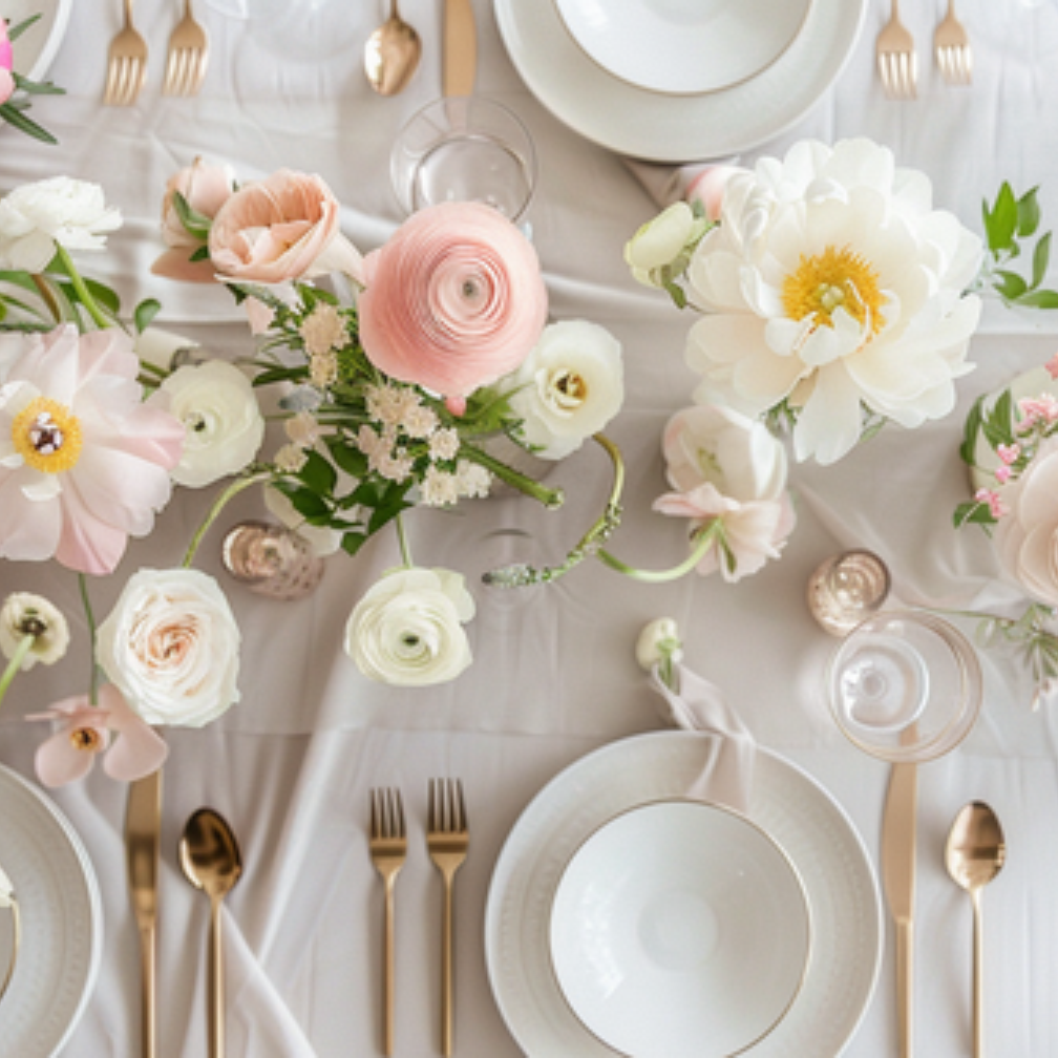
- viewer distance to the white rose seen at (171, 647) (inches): 28.0
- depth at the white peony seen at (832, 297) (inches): 23.7
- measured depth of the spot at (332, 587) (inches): 37.9
